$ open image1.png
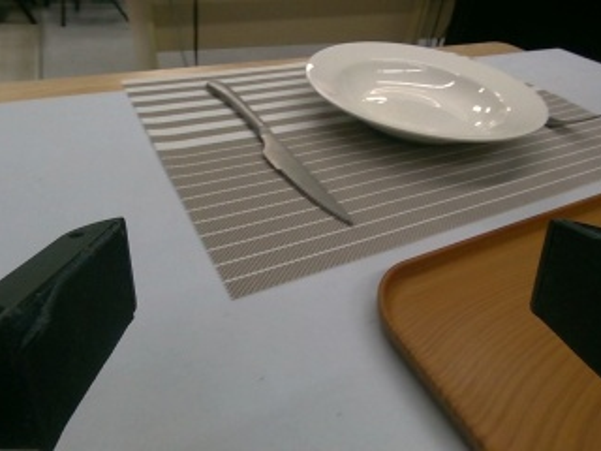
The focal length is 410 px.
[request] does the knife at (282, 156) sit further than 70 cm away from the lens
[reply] No
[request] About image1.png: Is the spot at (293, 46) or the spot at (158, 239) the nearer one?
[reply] The spot at (158, 239)
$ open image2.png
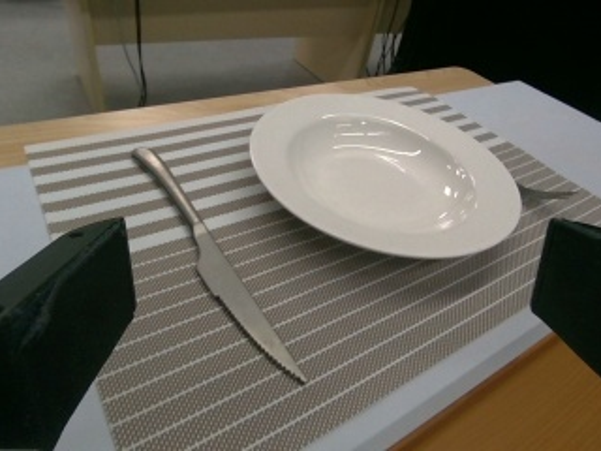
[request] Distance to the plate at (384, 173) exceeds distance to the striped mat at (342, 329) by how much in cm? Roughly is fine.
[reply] 12 cm
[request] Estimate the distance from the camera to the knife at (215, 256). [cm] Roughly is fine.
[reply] 26 cm
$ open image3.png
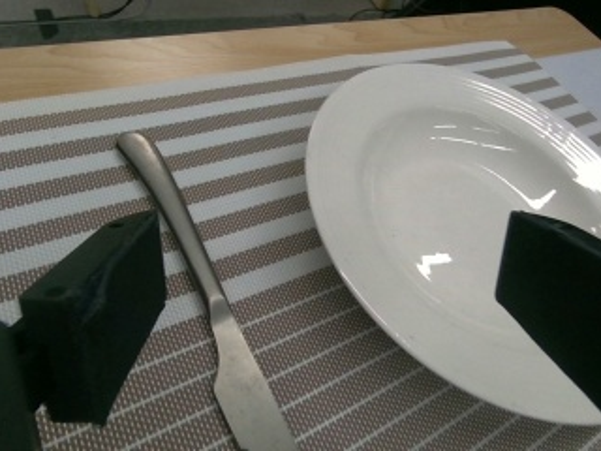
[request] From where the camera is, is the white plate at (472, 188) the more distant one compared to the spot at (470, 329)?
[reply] Yes
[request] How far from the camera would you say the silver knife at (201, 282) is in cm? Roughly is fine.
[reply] 18 cm
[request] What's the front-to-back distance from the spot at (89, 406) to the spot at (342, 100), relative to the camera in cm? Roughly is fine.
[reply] 16 cm
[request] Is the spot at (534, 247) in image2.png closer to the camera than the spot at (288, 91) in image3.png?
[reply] No
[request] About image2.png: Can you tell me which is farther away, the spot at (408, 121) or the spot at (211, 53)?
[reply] The spot at (211, 53)
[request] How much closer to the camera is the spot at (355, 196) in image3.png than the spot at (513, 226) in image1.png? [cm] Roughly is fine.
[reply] 5 cm
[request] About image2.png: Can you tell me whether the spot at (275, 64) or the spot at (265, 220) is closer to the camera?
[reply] The spot at (265, 220)
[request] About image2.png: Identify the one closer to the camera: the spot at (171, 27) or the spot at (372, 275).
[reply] The spot at (372, 275)
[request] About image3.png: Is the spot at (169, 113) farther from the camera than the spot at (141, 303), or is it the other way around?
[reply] The spot at (169, 113)
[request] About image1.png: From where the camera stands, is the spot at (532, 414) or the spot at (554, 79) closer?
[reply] The spot at (532, 414)
